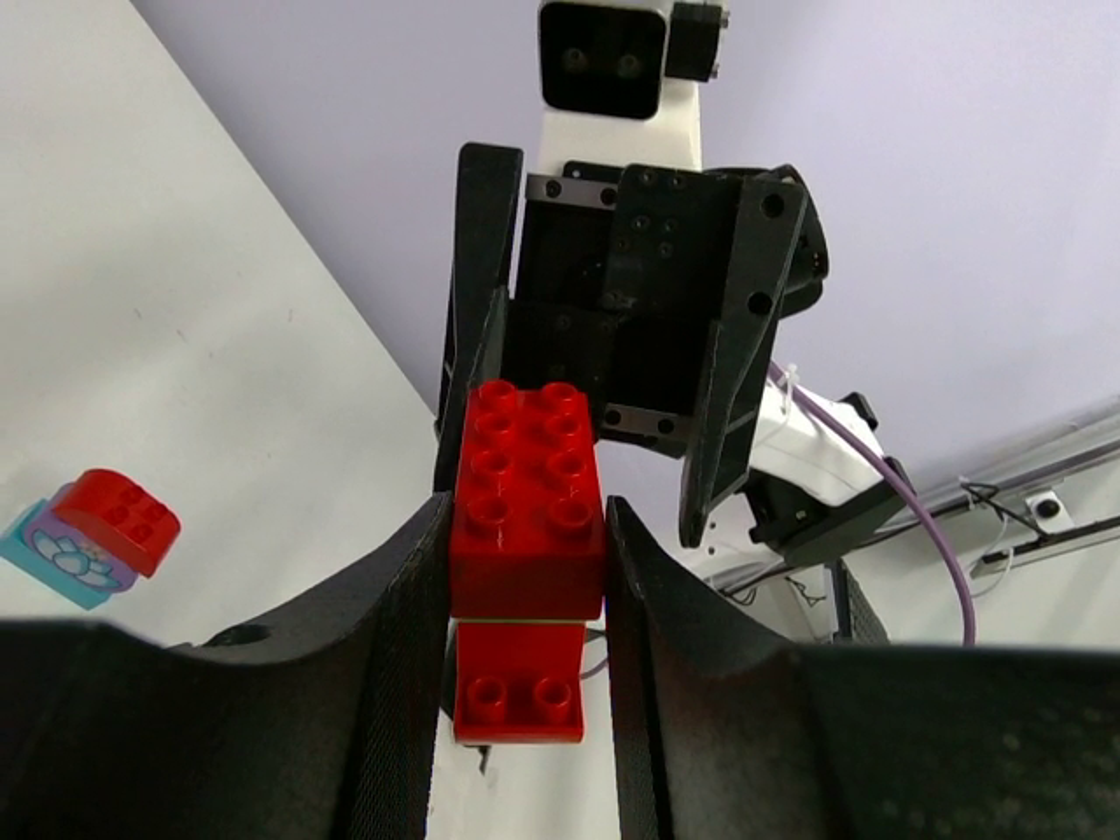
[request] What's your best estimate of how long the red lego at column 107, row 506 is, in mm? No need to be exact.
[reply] 59 millimeters
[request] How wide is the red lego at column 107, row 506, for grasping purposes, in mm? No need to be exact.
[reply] 36 millimeters
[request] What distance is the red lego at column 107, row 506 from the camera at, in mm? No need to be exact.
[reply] 367 millimeters
